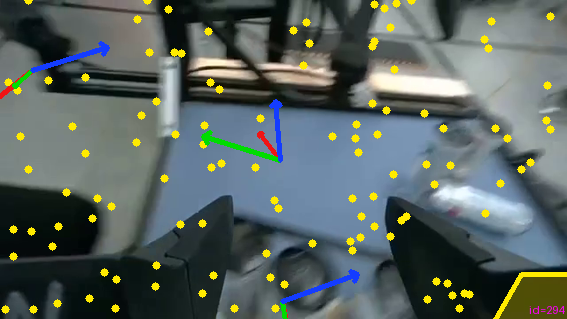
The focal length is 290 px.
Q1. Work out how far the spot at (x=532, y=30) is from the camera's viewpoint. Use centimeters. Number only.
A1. 353.0

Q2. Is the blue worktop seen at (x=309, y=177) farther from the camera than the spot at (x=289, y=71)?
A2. no

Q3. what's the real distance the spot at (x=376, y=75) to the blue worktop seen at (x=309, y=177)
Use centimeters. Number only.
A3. 41.5

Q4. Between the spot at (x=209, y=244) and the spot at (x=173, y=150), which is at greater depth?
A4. spot at (x=173, y=150)

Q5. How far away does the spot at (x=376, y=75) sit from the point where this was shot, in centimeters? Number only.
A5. 79.1

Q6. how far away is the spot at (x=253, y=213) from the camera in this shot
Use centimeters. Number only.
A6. 48.2

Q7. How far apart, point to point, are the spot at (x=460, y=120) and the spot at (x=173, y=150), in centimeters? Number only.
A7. 68.7

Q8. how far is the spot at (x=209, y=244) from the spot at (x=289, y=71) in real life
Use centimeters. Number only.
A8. 68.8

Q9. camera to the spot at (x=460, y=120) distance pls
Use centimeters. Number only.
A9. 72.3

